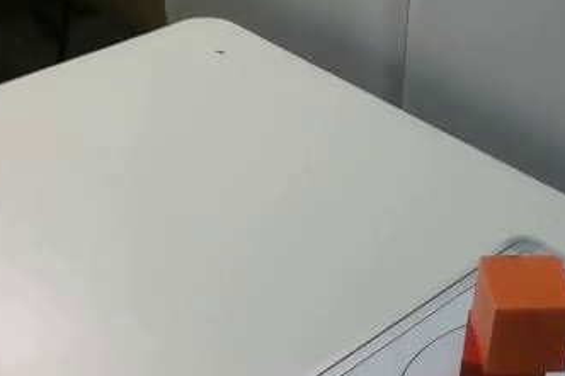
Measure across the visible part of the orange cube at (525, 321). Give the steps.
Physical span ~ 6.8 cm
Endpoints: (525, 256), (525, 373)
Apparent span = 373 - 256 = 117 px
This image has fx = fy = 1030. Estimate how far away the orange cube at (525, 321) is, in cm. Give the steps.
Depth = focal length * physical span / apparent span = 1030 * 6.8 / 117 = 59.9 cm
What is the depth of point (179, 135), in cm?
91.0
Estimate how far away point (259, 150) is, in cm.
89.7
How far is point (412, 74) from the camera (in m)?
1.003
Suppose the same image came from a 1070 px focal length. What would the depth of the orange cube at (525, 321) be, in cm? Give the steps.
Depth = focal length * physical span / apparent span = 1070 * 6.8 / 117 = 62.2 cm
